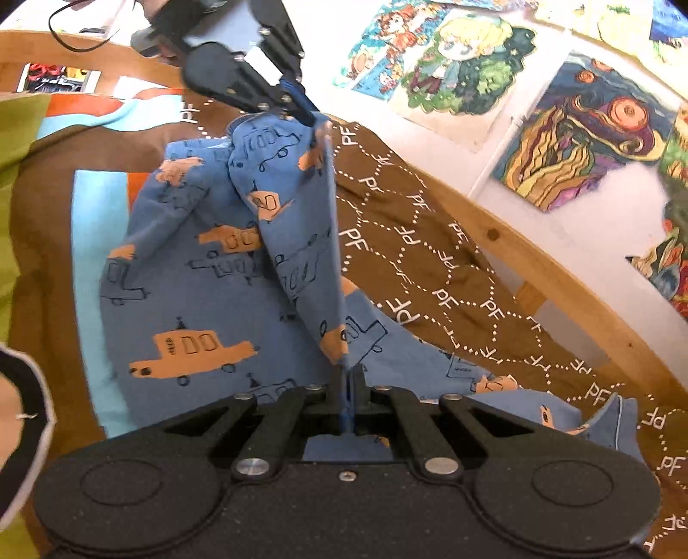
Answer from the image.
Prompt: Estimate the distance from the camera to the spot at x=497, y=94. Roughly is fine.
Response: 51 cm

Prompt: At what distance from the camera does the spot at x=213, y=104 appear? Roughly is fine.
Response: 35 cm

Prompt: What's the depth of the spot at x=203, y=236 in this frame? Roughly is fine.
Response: 30 cm

